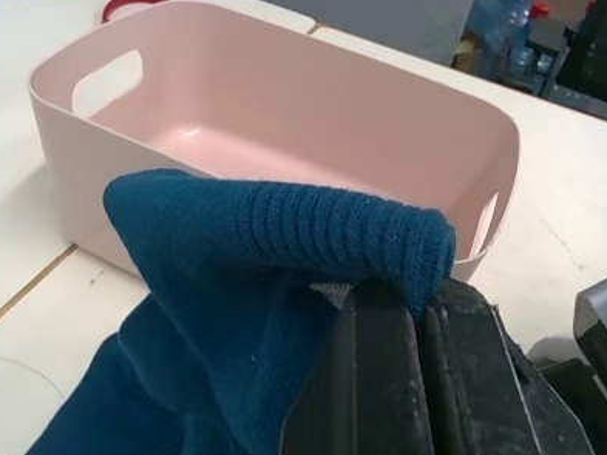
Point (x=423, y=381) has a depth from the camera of 7 cm.
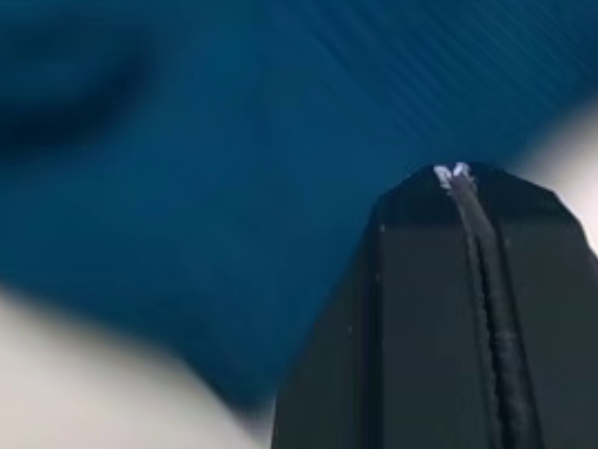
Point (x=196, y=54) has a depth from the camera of 11 cm.
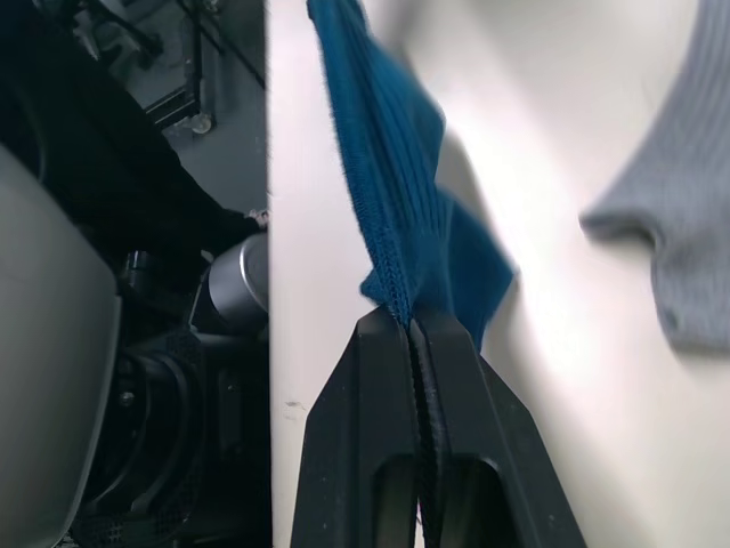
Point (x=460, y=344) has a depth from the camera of 7 cm.
